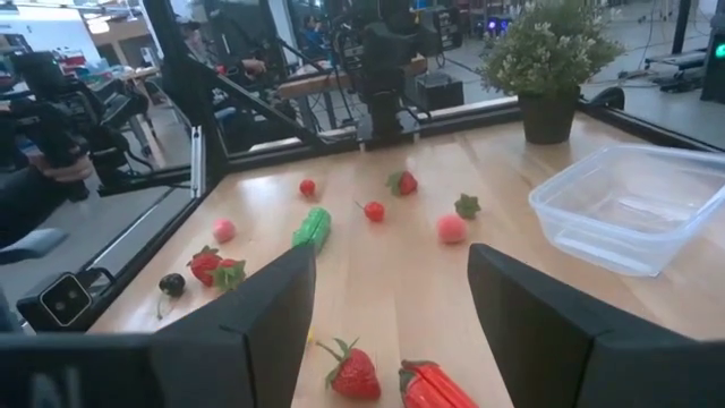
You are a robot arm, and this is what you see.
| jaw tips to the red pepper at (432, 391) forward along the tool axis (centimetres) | 7.0 |
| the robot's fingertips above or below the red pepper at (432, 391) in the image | above |
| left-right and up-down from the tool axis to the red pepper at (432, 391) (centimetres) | 3.2 right / 12.7 down |
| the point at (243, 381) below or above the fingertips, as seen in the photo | below |
